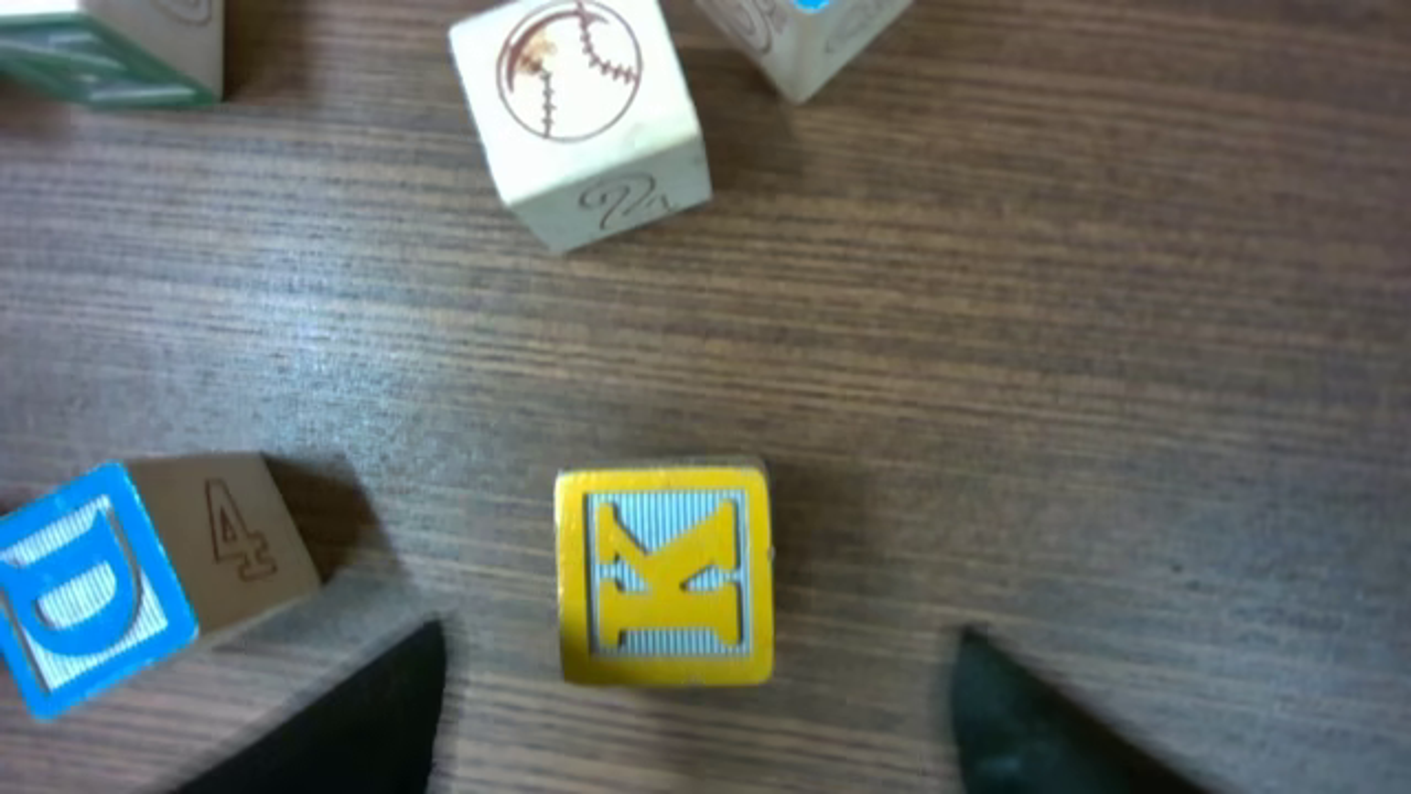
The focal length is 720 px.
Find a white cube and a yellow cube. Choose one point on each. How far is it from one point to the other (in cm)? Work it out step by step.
White cube: pixel (565, 62), depth ≈ 10.2 cm
Yellow cube: pixel (664, 526), depth ≈ 9.7 cm
Difference across the image ≈ 6.7 cm
Depth difference = 10.2 - 9.7 = 0.5 cm
Distance = √(difference across the image² + depth difference²) = √(6.7² + 0.5²) = 6.7 cm
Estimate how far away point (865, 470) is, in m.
0.127
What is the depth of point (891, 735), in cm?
12.5
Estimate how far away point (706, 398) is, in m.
0.129
